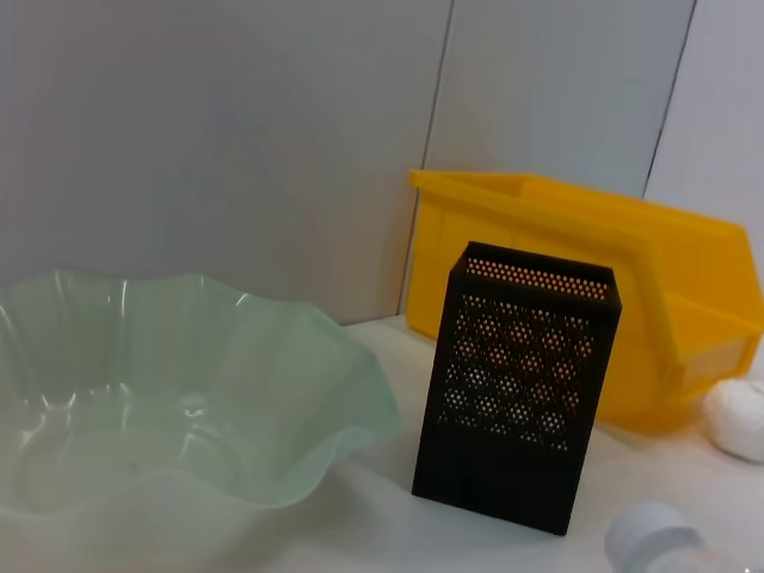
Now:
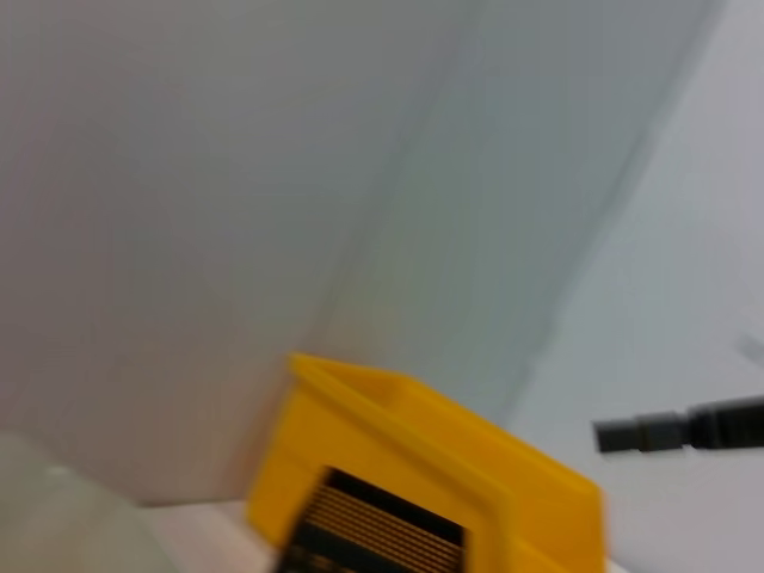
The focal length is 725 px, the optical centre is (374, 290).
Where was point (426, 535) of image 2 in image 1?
[573, 281]
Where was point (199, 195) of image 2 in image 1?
[294, 30]
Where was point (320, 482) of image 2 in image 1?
[464, 257]
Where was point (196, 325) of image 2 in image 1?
[321, 159]
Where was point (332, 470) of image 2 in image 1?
[472, 243]
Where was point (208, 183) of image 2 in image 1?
[298, 16]
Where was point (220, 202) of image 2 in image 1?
[313, 33]
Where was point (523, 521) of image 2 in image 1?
[669, 276]
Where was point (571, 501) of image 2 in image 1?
[715, 246]
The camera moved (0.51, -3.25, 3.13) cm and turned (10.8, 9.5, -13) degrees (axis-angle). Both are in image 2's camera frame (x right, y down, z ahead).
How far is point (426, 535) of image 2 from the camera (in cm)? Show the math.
In image 1: (573, 281)
Lens distortion: small
Without the rotation = (573, 281) rotated by (-10.8, -9.5, 13) degrees = (433, 448)
Disparity in y = 448 − 535 = -87 px
Pixels from centre = 448 − 290 = 158 px
Depth = (focal length × move down − pixels from centre × move ahead) ÷ disparity = (725 × (-3.25) − 158 × 3.13) ÷ (-87) = (-2356.25 − 494.54) ÷ (-87) = -2850.79 ÷ (-87) = 32.8 cm
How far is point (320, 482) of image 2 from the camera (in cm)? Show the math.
In image 1: (464, 257)
Lens distortion: small
Without the rotation = (464, 257) rotated by (-10.8, -9.5, 13) degrees = (334, 401)
Disparity in y = 401 − 482 = -81 px
Pixels from centre = 401 − 290 = 111 px
Depth = (focal length × move down − pixels from centre × move ahead) ÷ disparity = (725 × (-3.25) − 111 × 3.13) ÷ (-81) = (-2356.25 − 347.43) ÷ (-81) = -2703.68 ÷ (-81) = 33.4 cm
